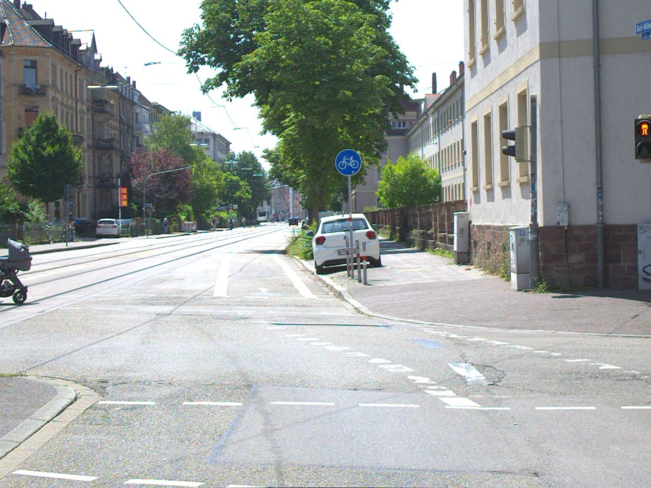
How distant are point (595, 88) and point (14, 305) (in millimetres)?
10545

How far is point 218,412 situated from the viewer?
10.8 metres

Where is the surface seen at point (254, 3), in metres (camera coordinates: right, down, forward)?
(-3.07, -10.35, 60.20)

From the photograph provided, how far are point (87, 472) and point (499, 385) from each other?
5.16m

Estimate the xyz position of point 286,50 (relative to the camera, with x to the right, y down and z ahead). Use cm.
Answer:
(-149, -732, 5303)

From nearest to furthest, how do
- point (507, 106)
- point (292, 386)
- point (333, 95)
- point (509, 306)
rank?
point (292, 386) < point (509, 306) < point (507, 106) < point (333, 95)

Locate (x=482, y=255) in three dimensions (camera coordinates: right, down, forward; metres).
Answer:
(3.90, 0.27, 34.61)

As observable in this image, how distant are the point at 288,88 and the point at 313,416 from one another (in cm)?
5315

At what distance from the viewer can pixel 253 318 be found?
2073 centimetres

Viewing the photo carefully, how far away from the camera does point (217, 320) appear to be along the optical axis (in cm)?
2034

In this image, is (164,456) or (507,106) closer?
(164,456)

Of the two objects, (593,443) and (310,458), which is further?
(593,443)

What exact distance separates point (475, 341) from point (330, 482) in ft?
29.7

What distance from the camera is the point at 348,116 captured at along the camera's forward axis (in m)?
50.4

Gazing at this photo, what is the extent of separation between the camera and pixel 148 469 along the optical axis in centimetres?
850

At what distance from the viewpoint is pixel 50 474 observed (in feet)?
27.2

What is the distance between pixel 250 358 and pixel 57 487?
266 inches

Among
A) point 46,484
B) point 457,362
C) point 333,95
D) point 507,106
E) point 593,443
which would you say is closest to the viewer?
point 46,484

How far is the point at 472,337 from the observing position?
17829 mm

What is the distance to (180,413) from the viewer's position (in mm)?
10764

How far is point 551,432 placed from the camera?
1014 cm

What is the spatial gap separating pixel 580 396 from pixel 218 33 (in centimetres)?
5069
